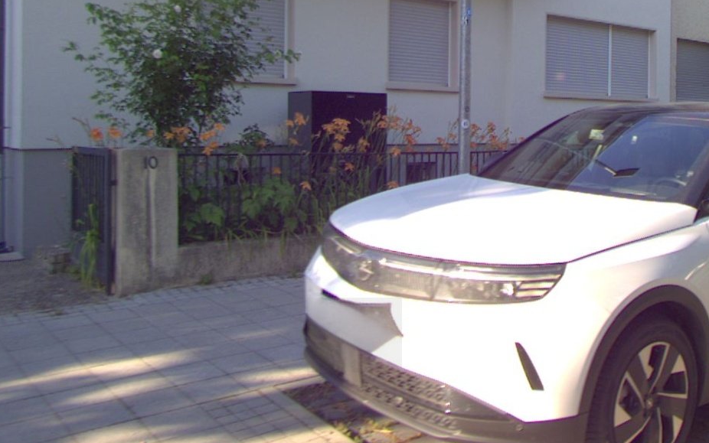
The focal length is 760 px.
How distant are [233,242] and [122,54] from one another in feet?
6.96

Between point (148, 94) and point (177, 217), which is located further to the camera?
point (148, 94)

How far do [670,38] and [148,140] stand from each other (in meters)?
11.2

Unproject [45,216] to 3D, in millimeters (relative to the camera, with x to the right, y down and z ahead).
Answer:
(-3279, -78, 8715)

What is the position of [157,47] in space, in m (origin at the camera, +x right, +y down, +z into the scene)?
(-1.91, -1.66, 7.62)

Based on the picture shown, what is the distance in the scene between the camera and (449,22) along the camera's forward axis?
11.7 meters

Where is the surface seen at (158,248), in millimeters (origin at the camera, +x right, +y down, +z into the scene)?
(-1583, 195, 6560)

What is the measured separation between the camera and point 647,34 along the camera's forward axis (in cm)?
1433

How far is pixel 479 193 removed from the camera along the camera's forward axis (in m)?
3.67

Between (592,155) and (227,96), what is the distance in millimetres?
4058

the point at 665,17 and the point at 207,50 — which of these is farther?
the point at 665,17

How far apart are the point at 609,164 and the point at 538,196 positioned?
75.4 inches

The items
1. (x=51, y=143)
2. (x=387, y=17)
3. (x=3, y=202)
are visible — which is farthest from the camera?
(x=387, y=17)

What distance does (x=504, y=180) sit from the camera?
404 cm

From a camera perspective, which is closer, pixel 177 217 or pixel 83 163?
pixel 177 217

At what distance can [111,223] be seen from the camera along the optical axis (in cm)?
637

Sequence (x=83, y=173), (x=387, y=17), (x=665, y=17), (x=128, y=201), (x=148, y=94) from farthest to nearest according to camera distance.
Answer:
(x=665, y=17)
(x=387, y=17)
(x=148, y=94)
(x=83, y=173)
(x=128, y=201)

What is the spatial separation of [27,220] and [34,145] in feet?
2.52

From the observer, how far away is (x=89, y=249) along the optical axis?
21.4 ft

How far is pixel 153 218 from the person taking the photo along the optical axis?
6.50 meters

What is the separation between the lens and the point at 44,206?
8771 mm

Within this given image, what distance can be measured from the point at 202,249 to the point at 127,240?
616 mm

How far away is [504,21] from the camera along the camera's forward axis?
12.2m
